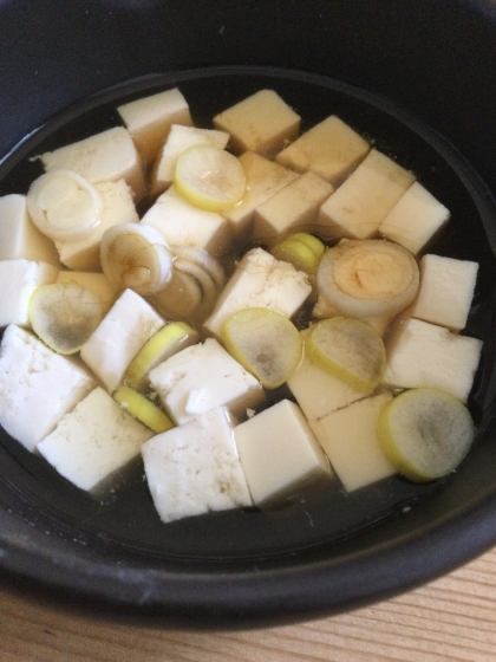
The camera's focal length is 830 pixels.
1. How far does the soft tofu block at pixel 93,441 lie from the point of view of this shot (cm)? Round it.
23 cm
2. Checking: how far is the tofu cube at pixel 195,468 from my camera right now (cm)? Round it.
23 cm
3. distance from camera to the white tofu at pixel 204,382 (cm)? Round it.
24 cm
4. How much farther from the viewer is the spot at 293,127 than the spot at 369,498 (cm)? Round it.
6 cm
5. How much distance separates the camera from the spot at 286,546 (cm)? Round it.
23 cm
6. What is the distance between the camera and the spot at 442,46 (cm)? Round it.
26 cm
